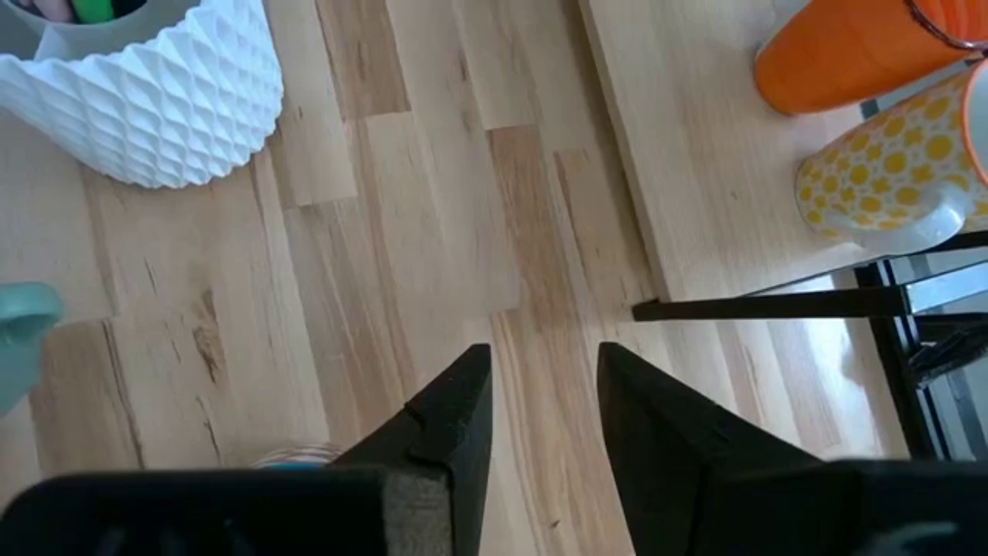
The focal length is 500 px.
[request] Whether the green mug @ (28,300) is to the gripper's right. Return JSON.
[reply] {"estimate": false}
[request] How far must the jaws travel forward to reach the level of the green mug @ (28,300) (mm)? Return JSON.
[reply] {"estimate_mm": 80}
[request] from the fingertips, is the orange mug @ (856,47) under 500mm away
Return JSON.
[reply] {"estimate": true}
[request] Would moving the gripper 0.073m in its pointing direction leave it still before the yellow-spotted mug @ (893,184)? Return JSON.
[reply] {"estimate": true}
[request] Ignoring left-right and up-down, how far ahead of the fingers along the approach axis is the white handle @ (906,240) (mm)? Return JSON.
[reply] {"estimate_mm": 182}
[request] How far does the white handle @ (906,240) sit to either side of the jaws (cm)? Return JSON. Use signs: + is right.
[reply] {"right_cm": 22.3}
